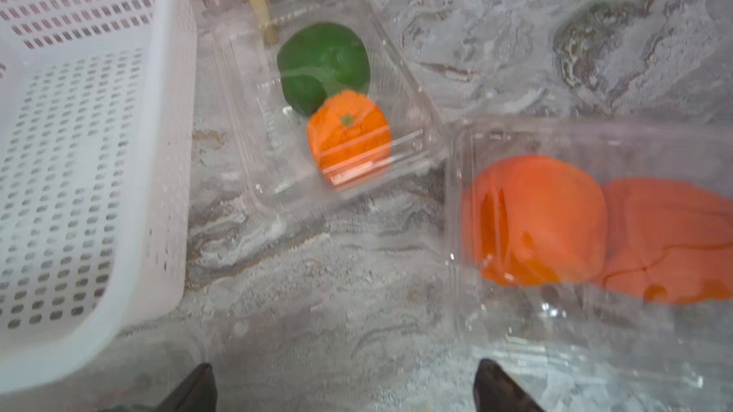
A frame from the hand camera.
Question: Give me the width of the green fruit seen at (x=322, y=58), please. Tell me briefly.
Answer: Roughly 6.9 cm.

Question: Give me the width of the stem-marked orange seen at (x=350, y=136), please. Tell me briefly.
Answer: Roughly 5.6 cm.

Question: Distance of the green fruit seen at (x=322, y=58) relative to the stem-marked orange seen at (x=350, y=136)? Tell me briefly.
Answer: Approximately 6.3 cm.

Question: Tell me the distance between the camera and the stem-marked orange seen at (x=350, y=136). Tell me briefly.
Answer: Somewhere near 22.2 cm.

